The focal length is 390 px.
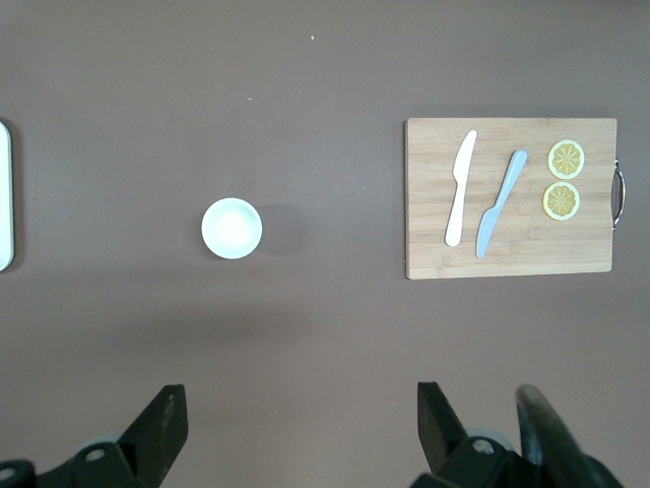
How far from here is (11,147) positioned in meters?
0.543

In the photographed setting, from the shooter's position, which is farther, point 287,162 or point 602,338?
point 602,338

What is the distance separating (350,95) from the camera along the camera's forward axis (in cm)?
57.4

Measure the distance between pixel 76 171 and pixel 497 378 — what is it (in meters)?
0.706

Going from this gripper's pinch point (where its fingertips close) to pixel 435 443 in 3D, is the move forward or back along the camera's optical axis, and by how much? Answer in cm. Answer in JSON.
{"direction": "back", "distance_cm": 3.9}

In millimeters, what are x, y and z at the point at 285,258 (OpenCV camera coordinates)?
(-62, 19, 584)

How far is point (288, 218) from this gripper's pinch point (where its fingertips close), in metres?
0.430

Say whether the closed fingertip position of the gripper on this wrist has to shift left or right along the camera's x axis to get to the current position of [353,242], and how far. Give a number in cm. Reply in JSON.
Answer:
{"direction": "right", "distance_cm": 5.0}

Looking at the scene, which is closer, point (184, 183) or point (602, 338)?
point (184, 183)

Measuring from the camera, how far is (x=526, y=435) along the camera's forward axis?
0.388 feet

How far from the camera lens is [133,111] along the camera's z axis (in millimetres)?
552

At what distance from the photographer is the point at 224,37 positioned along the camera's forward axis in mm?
554

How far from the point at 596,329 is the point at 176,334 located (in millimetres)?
663

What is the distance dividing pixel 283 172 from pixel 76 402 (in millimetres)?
456

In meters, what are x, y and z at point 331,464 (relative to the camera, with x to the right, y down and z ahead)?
(0.006, 0.342, 0.613)

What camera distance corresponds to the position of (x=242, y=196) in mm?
572

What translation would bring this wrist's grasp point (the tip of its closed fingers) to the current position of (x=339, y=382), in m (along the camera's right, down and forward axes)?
(0.030, 0.151, 0.440)

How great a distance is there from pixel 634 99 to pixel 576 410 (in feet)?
1.656

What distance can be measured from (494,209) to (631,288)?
0.907 ft

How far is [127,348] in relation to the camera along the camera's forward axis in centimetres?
57.5

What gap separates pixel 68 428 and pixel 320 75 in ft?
2.093

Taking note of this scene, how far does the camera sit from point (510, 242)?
0.593 m

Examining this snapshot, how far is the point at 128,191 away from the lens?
0.559 m

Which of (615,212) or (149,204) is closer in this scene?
(149,204)

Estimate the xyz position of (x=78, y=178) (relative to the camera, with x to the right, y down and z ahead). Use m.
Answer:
(-0.353, -0.095, 0.553)
